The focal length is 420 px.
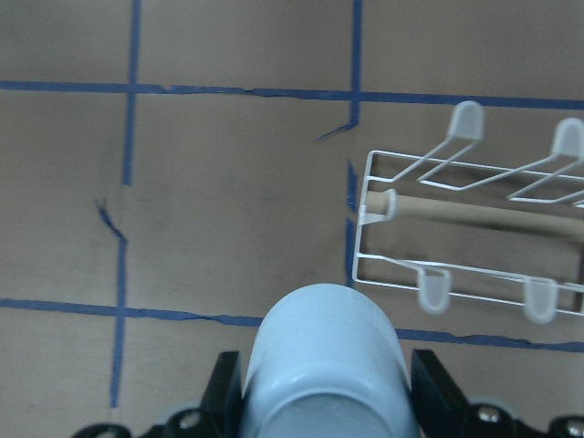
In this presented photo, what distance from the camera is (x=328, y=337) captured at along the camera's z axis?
14.4cm

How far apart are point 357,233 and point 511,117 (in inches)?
7.60

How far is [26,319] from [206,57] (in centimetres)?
34.3

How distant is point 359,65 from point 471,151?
0.470ft

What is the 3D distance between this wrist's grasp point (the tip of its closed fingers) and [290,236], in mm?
279

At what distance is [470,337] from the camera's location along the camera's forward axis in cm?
41.8

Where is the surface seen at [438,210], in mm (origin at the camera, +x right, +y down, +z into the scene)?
(84, -4, 252)

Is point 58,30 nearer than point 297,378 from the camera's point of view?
No

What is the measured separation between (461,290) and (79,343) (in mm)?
401

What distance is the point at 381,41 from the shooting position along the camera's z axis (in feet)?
1.422

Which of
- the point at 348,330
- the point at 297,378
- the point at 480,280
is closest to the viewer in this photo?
the point at 297,378

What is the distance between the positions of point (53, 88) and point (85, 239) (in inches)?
6.65

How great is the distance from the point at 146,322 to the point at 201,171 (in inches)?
6.68

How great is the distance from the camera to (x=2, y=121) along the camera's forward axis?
46.2 centimetres

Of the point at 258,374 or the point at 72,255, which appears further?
the point at 72,255

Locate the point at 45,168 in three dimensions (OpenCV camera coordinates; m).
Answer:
(-0.274, -0.052, 0.457)

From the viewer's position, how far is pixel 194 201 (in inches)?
17.48

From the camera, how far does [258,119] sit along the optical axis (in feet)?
1.448

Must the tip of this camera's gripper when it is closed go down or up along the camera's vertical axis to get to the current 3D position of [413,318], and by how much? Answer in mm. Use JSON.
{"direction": "down", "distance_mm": 43}

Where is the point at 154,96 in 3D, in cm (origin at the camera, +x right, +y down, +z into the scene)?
(-15.2, -12.8, 45.0)

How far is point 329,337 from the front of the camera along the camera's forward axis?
0.144 meters

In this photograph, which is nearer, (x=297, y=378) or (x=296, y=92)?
(x=297, y=378)

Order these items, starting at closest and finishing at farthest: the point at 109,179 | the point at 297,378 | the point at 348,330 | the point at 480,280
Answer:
the point at 297,378, the point at 348,330, the point at 480,280, the point at 109,179

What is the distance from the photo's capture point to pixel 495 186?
0.420 metres

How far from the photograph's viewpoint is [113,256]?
0.449 meters

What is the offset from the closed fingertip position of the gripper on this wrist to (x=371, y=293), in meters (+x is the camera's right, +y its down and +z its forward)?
(0.065, 0.018, 0.268)

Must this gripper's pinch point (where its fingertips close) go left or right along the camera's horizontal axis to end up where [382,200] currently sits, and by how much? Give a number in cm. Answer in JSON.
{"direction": "right", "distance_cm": 4.1}
